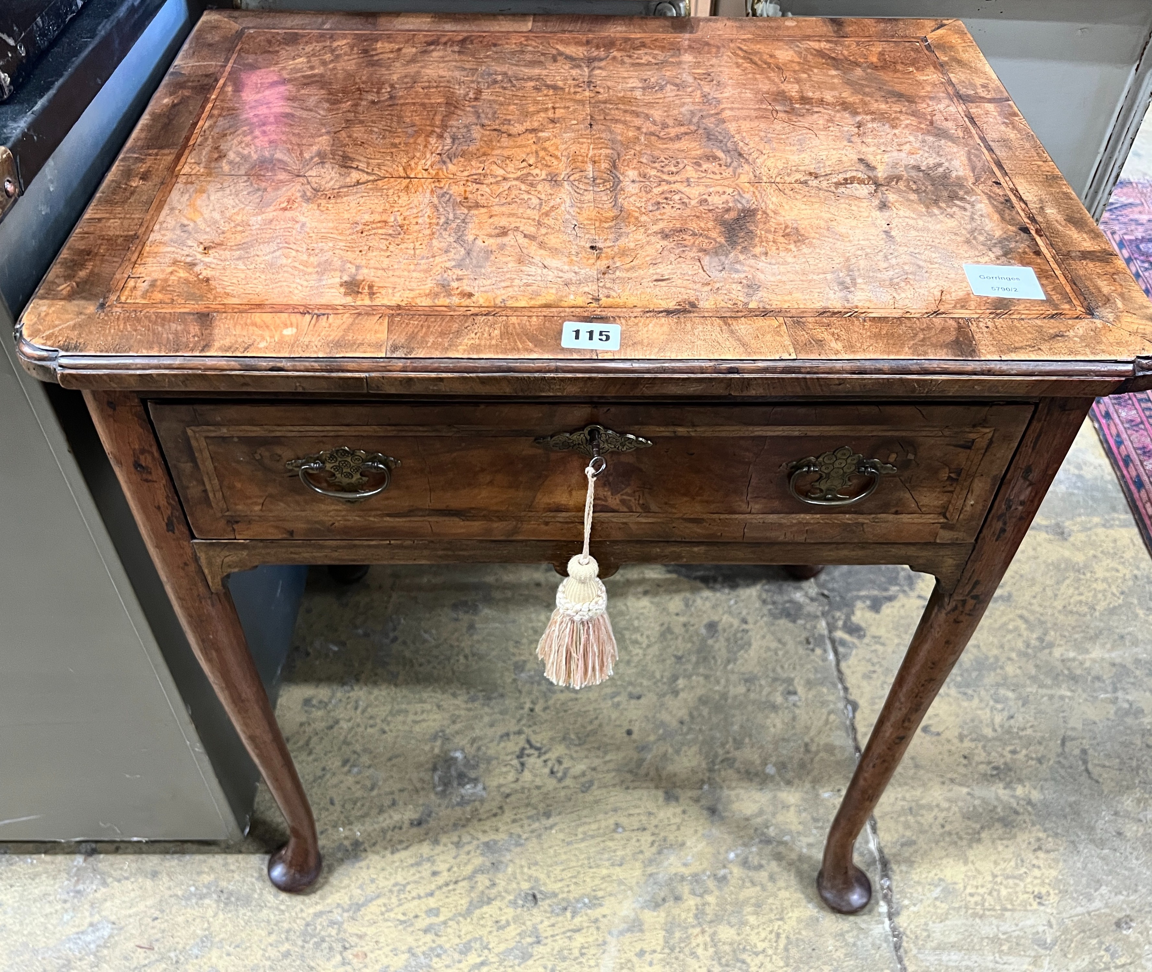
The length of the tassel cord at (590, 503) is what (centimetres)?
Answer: About 7.0 cm.
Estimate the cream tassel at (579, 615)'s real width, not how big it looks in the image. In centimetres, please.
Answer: About 4.2 cm.
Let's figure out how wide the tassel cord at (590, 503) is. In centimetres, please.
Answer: About 0.5 cm.
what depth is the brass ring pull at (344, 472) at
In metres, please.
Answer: About 0.973 m.
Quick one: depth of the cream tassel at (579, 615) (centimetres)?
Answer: About 103.8 cm.
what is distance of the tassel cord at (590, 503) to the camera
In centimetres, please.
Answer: About 97.9 cm.
